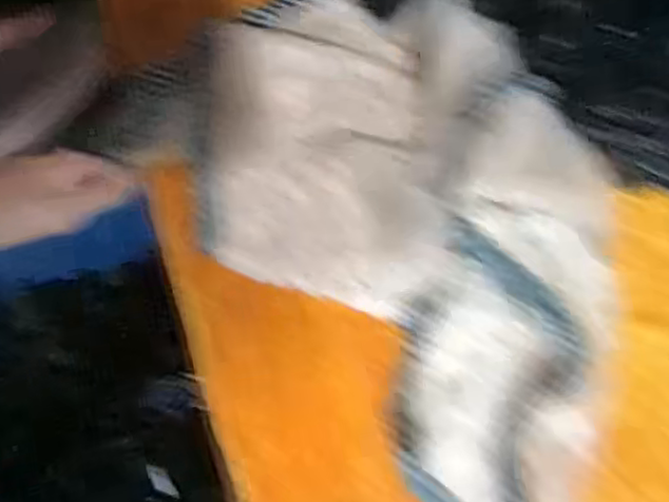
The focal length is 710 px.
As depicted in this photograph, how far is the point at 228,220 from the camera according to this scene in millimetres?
239

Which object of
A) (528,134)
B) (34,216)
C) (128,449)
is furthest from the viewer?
(128,449)

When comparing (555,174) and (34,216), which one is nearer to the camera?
(555,174)

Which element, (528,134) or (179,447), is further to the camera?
(179,447)

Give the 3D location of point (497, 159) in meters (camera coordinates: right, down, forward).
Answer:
(0.053, -0.030, 0.232)

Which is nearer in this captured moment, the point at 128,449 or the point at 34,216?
the point at 34,216

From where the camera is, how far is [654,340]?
23.6cm

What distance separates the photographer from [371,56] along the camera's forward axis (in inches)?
9.50

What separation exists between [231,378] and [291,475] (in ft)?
0.119

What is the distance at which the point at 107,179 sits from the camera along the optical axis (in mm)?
532

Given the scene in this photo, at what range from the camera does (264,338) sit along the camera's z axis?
23.4 centimetres

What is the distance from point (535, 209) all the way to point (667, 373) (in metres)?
0.070

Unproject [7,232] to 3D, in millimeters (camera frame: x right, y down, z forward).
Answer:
(-231, -13, 507)

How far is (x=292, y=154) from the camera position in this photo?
0.239m

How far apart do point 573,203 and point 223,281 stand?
0.118 m

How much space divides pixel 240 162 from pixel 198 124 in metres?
0.020

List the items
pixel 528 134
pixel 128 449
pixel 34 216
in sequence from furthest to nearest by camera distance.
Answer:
1. pixel 128 449
2. pixel 34 216
3. pixel 528 134

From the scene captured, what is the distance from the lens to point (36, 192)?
1.678ft

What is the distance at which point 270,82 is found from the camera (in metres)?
0.239

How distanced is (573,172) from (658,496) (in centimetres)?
10.7

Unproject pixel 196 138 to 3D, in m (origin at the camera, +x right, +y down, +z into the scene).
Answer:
(-0.047, -0.038, 0.242)

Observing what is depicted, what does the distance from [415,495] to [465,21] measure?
0.148m

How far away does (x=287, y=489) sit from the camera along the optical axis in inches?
8.74
